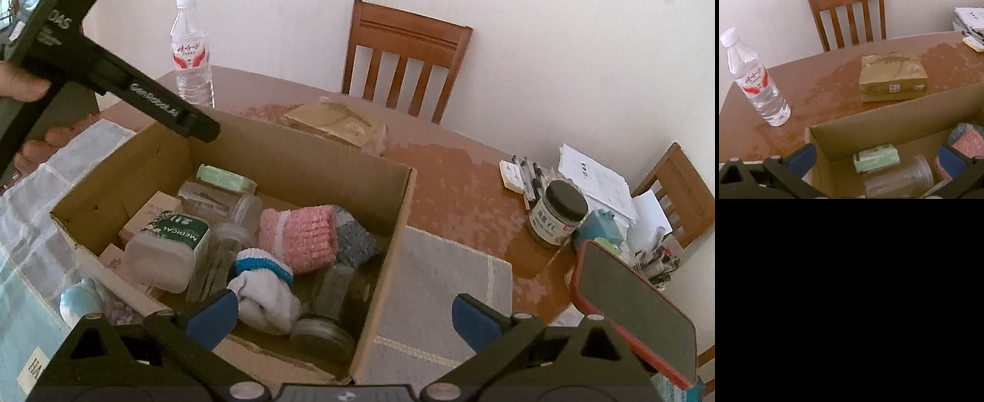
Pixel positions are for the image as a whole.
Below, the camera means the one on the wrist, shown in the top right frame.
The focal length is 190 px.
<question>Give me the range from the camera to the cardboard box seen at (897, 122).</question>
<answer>26 cm</answer>
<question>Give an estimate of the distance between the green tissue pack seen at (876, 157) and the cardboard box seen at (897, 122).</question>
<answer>6 cm</answer>
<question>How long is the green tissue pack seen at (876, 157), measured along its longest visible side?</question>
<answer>6 cm</answer>
